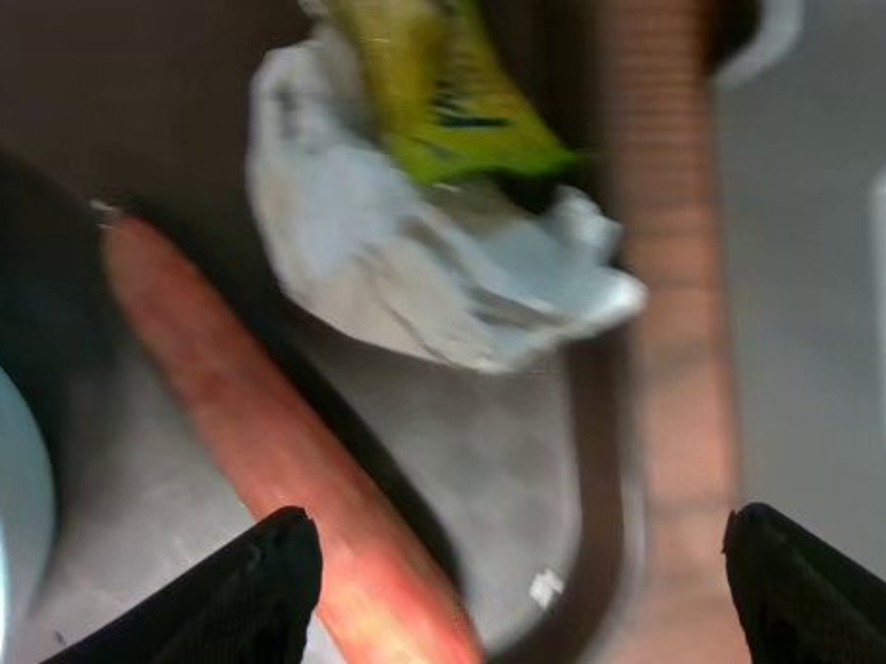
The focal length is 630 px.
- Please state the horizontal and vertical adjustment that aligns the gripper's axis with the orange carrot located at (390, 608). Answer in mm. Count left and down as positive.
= (+26, +40)
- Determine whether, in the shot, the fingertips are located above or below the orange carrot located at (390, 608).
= above
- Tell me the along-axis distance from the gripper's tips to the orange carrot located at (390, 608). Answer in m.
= 0.020
